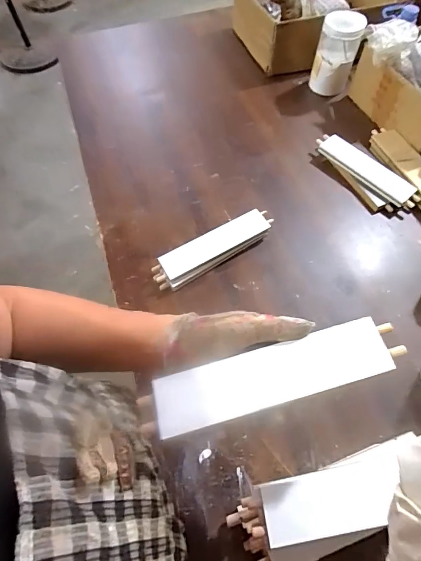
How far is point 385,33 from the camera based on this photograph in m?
0.608

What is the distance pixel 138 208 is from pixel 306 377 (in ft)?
1.525

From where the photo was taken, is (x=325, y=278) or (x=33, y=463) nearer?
(x=33, y=463)

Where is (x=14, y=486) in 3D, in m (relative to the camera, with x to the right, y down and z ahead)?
(-0.102, 0.105, 0.198)

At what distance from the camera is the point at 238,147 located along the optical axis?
704 mm

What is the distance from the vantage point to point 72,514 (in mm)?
223

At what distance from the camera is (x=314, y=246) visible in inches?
23.74

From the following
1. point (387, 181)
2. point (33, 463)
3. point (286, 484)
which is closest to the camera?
point (33, 463)

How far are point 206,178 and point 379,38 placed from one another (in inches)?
16.67

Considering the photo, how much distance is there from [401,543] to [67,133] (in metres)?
1.984

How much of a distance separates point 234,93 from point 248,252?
0.428 meters

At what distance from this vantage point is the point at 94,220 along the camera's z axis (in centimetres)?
155.7

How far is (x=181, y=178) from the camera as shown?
677 millimetres

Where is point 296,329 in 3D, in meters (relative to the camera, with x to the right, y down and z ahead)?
(0.073, 0.039, 0.300)

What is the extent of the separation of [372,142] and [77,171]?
57.45 inches

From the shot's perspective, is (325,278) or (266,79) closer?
(325,278)

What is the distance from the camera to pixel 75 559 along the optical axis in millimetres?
212

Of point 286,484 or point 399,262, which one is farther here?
point 399,262

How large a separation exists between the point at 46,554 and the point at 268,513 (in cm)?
23.1

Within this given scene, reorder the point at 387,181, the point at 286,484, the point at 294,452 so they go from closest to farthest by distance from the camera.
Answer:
the point at 286,484
the point at 294,452
the point at 387,181

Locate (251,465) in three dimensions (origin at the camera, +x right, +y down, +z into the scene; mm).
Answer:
(53, 227, 465)

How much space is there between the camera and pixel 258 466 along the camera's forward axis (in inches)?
18.31

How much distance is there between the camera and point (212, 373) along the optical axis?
0.304m
